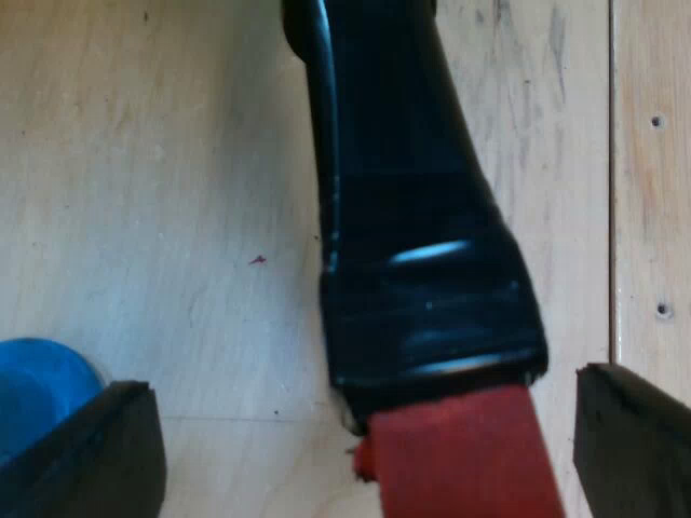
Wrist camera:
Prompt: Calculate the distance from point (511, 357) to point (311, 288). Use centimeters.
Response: Around 14.6 centimeters.

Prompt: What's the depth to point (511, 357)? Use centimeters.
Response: Around 8.4 centimeters.

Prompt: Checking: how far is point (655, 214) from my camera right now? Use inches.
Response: Around 9.2 inches.

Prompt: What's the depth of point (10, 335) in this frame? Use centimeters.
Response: Around 22.0 centimeters.

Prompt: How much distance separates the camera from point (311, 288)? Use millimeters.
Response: Around 225 millimeters.

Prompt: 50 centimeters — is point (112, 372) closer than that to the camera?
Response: Yes.

